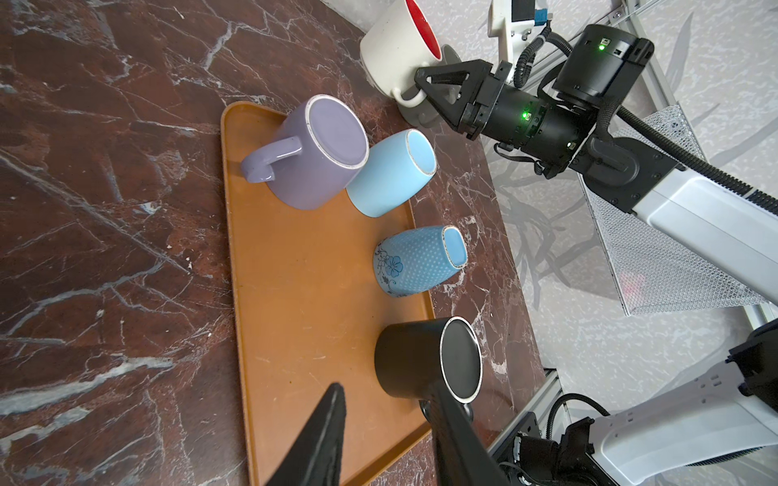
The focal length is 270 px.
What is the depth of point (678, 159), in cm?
26.1
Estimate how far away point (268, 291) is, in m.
0.263
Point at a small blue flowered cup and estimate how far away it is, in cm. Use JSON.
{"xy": [417, 258], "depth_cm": 32.3}
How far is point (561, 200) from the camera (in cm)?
72.0
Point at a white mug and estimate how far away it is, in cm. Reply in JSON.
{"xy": [398, 46], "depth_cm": 33.0}
